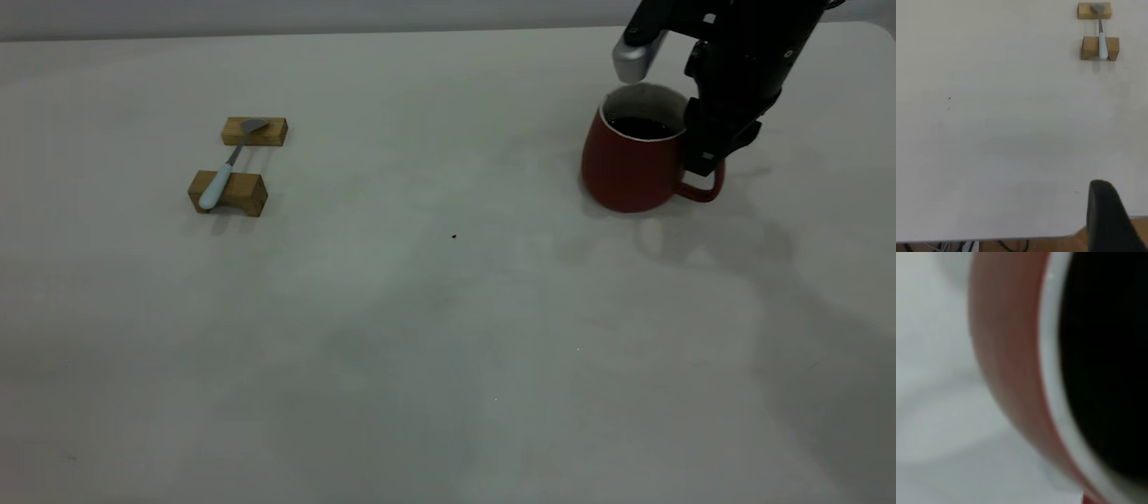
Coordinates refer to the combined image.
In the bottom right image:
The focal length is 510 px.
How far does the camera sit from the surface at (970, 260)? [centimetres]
Maybe 18.4 centimetres.

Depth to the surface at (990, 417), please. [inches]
About 7.8 inches from the camera.

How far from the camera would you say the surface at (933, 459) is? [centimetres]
19.7 centimetres or so.

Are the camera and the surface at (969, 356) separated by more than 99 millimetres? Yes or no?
Yes

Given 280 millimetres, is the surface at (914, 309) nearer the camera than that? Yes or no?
Yes

